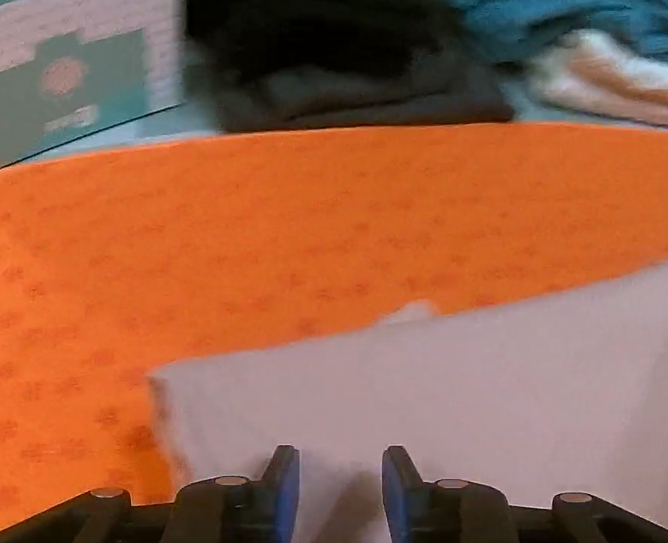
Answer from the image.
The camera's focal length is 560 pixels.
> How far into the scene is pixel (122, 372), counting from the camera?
around 223 mm
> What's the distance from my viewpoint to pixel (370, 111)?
around 367 mm
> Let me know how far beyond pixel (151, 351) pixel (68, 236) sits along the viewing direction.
around 39 mm
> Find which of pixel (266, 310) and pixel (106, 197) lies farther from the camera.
pixel (106, 197)
